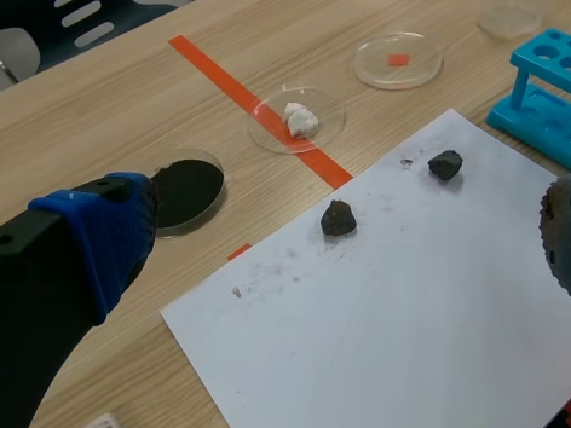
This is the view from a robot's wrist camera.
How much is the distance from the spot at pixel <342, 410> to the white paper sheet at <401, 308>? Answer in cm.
About 7.5 cm.

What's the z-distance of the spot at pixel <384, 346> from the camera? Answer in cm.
About 30.1 cm.

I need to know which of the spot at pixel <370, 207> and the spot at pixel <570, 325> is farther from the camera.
The spot at pixel <370, 207>.

